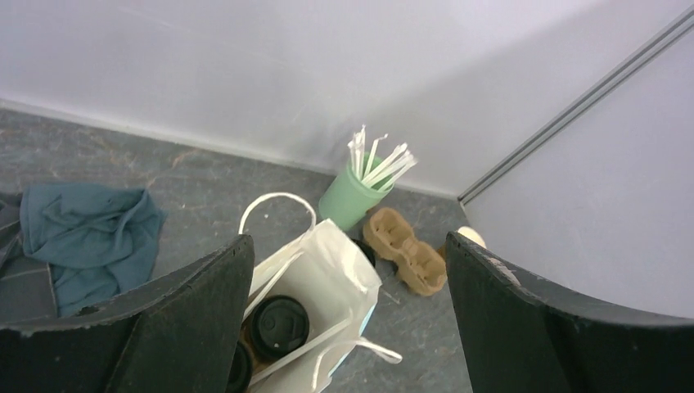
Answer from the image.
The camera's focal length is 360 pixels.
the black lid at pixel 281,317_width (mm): 82
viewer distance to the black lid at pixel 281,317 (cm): 50
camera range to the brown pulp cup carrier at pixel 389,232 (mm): 825
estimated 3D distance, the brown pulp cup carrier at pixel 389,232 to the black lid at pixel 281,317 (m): 0.38
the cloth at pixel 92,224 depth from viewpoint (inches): 19
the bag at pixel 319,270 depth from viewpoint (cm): 50
